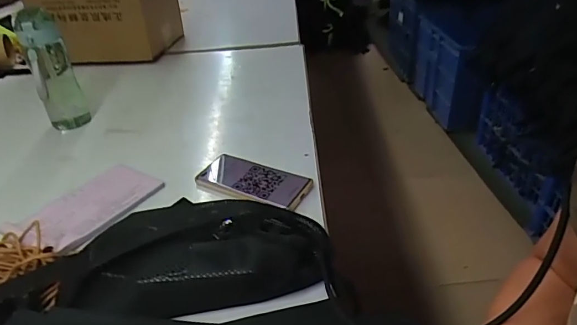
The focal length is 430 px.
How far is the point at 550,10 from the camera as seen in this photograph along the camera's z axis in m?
1.199

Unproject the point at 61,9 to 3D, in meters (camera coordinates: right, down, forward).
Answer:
(-0.509, -0.343, 0.951)

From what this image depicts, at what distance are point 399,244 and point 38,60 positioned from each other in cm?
167.1

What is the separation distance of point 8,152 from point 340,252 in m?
1.387

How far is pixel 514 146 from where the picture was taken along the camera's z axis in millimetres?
1686

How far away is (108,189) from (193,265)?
244 mm

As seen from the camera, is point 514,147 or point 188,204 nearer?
point 188,204

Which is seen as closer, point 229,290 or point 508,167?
point 229,290

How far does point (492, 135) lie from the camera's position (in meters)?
1.849

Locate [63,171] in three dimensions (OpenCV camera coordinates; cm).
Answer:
(-36.5, 1.4, 68.8)

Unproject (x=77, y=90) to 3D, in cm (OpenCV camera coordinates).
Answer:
(-39.4, -13.5, 79.2)

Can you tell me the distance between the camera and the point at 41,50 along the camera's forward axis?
0.707m

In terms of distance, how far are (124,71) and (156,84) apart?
0.267ft

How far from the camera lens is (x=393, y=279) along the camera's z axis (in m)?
1.923

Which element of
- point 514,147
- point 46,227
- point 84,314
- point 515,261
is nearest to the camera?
point 84,314

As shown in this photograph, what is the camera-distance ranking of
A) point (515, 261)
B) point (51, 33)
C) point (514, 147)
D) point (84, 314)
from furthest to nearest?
point (515, 261), point (514, 147), point (51, 33), point (84, 314)

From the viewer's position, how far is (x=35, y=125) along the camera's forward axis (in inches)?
31.86

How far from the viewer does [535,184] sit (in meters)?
1.601

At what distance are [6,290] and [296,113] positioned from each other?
40.07 inches

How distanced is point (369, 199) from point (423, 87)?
0.791 meters

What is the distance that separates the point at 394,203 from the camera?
2.029 m

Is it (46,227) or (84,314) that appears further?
(46,227)

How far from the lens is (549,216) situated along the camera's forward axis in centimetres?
140.6
